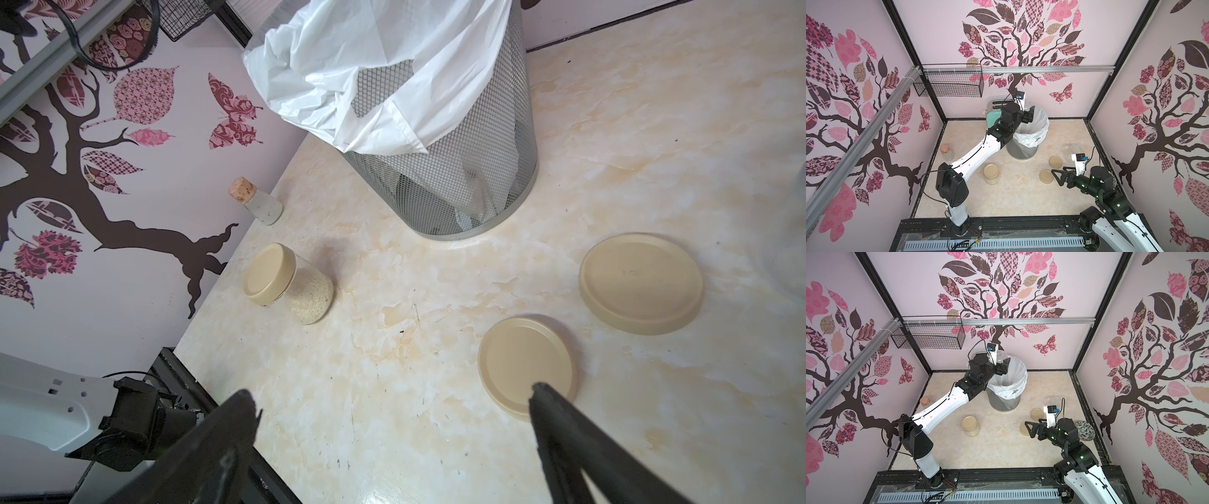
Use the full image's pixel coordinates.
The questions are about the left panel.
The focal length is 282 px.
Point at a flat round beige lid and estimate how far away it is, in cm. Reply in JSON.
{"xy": [525, 366], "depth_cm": 26.2}
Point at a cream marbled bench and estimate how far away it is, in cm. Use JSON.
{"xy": [393, 305], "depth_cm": 39.1}
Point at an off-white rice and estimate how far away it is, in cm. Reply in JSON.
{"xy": [311, 300], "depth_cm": 42.2}
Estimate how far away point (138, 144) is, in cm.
62.7
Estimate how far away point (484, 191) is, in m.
0.323
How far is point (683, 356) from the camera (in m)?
0.222
